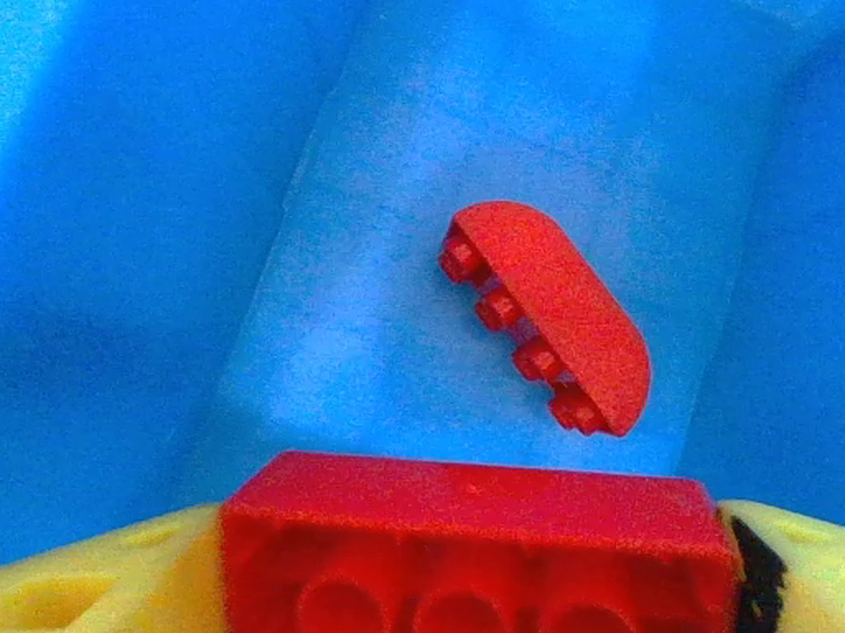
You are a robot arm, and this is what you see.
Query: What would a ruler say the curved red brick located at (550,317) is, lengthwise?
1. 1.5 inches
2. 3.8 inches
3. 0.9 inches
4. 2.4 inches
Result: 4
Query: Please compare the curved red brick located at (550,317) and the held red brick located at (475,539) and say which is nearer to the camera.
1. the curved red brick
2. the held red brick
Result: 2
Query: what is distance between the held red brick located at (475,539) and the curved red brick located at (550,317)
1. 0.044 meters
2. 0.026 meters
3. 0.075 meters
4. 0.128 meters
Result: 3
